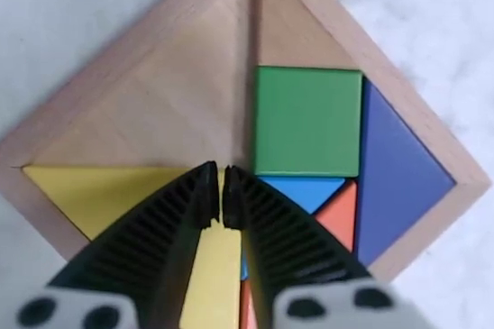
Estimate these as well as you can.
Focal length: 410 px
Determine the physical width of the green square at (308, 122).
approx. 35 millimetres

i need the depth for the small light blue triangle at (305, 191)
approx. 133 millimetres

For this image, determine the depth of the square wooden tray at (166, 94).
approx. 134 millimetres

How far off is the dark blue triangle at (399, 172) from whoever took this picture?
approx. 136 millimetres

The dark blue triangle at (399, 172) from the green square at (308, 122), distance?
approx. 36 millimetres

